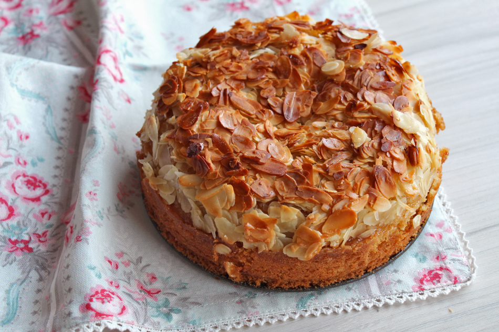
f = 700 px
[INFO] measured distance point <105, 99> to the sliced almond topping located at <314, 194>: 196 mm
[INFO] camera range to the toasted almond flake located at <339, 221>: 385 mm
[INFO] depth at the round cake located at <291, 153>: 413 mm
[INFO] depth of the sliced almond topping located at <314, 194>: 389 mm
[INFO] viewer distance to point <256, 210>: 390 mm
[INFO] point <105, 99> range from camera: 510 mm
